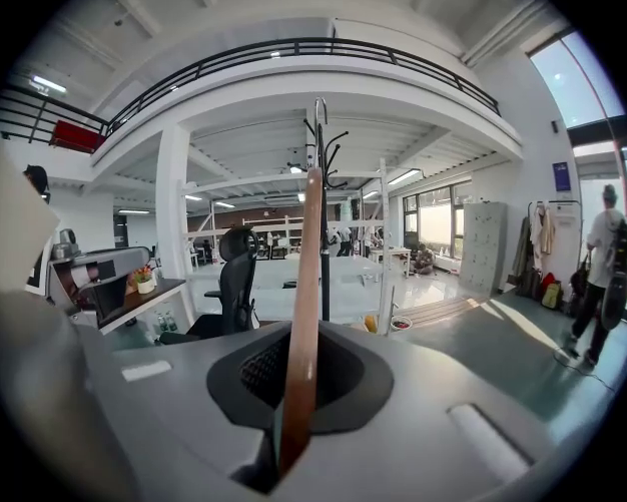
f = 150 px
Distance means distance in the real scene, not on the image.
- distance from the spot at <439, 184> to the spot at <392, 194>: 1.57 metres
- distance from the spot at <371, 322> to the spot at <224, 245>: 1.67 metres
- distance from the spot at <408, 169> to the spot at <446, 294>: 2.76 metres
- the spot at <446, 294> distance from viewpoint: 2.44 metres
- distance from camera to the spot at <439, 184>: 3.31 metres
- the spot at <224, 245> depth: 0.63 metres
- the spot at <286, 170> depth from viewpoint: 2.93 metres
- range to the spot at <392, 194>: 4.64 metres
